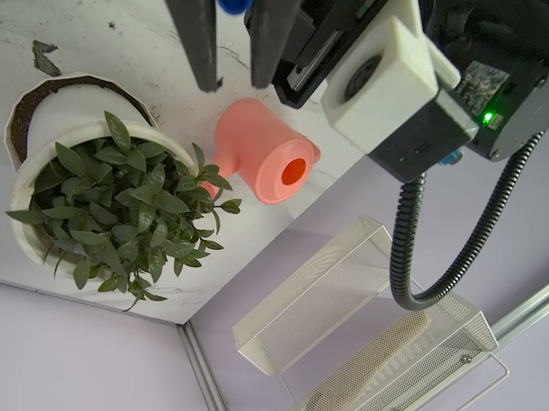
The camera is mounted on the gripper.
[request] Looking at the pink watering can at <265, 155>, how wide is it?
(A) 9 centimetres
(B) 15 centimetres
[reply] A
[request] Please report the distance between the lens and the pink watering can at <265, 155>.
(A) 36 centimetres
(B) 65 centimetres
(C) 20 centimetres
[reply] A
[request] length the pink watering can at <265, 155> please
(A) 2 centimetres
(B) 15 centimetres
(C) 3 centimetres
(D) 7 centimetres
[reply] B
